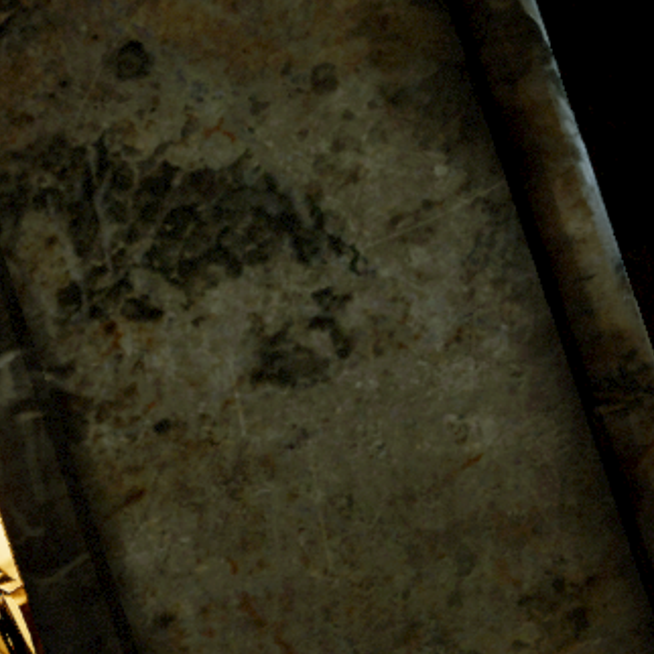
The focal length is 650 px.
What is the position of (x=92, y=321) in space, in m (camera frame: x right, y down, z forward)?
(-0.28, -0.01, 0.81)

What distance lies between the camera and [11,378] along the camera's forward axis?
79 cm

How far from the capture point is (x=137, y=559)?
0.82m

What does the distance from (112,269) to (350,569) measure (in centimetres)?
46

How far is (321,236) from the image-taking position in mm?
783

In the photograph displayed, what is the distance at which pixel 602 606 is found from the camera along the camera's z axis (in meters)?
0.78

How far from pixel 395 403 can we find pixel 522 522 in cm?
21

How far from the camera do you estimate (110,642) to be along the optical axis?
0.81 metres

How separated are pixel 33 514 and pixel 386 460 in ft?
1.35

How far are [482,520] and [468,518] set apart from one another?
17 mm

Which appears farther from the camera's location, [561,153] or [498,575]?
[498,575]

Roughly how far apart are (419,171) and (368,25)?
187mm

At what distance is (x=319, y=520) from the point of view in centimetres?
80

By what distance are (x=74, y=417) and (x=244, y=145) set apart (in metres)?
0.39

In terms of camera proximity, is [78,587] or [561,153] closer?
[561,153]

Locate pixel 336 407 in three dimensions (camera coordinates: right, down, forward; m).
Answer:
(0.01, 0.09, 0.79)

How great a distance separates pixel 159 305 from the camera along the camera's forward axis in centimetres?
80

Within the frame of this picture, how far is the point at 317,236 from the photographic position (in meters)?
0.78

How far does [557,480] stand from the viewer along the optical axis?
2.56 ft

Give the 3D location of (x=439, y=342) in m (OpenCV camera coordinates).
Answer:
(0.14, 0.02, 0.78)
